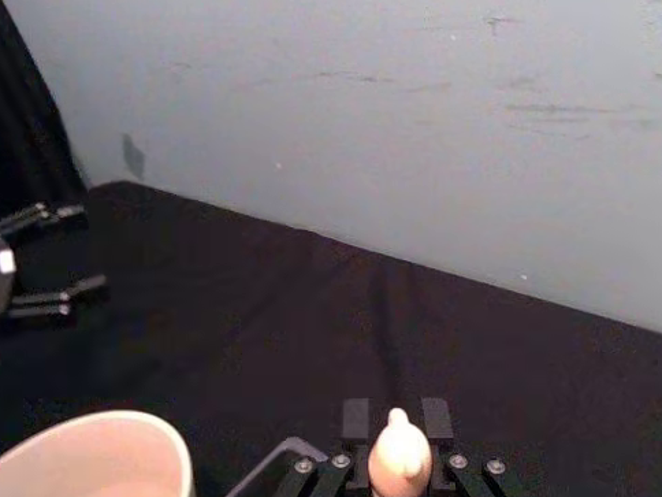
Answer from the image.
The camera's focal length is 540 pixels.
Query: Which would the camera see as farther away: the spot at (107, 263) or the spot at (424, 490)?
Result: spot at (107, 263)
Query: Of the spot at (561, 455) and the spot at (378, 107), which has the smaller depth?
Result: spot at (561, 455)
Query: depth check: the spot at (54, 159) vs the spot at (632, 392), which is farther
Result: spot at (54, 159)
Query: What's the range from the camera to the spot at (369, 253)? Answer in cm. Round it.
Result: 54
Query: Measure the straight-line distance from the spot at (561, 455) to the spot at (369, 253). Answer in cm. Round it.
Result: 28
